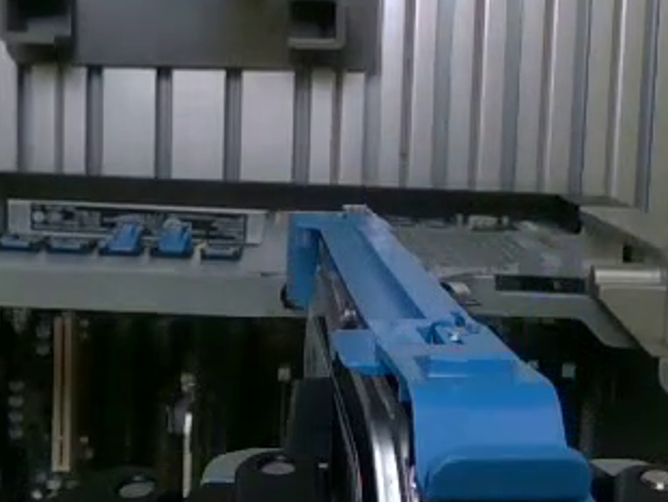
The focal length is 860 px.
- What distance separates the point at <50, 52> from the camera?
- 18 inches
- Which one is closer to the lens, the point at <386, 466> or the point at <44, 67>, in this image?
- the point at <386, 466>
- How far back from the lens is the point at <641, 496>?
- 4 inches
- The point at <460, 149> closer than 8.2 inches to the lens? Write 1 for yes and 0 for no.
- 0
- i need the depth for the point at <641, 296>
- 13 inches
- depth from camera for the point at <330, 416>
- 5 inches
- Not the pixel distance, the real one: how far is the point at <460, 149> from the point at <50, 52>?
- 9 inches
